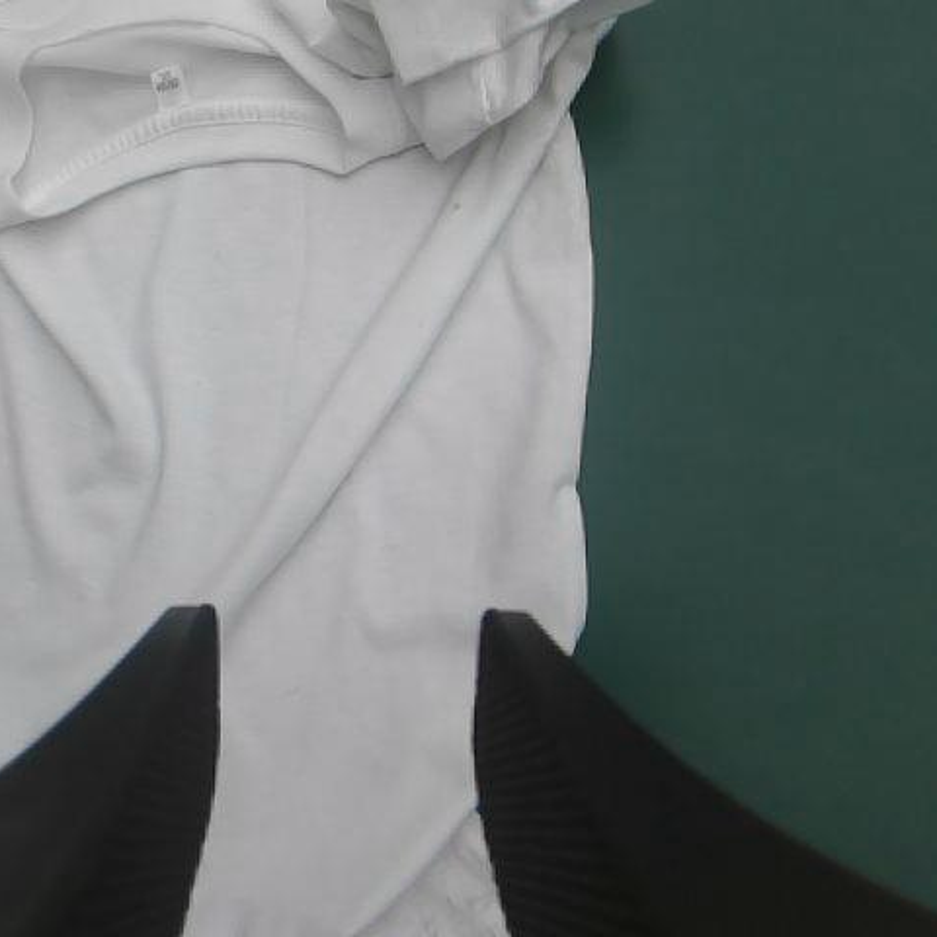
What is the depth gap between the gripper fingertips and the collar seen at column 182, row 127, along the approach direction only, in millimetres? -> 329
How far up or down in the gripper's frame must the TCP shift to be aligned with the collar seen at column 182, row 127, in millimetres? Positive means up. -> 45
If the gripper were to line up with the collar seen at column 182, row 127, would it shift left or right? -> left
